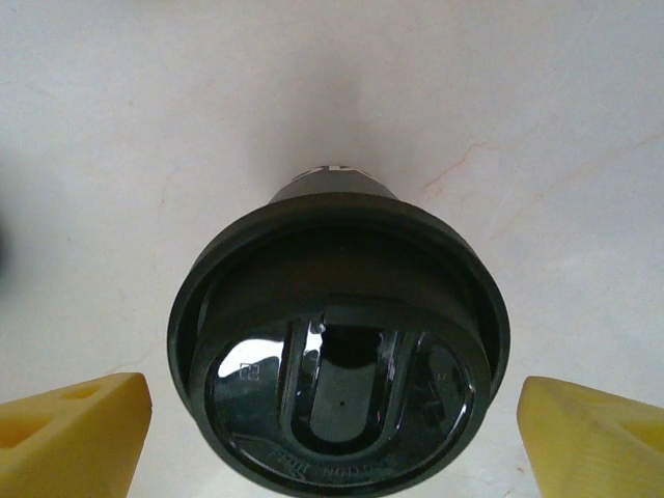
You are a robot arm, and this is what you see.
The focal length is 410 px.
Estimate how far from the lens the lid at pixel [337, 375] is.

About 89 mm.

Depth to the spot at pixel [497, 144], please.

About 192 mm.

Estimate the distance that separates the spot at pixel [264, 222] and the lid at pixel [337, 375].

About 38 mm.

Which has more distance from the camera: the spot at pixel [59, 82] or the spot at pixel [326, 390]?

The spot at pixel [59, 82].

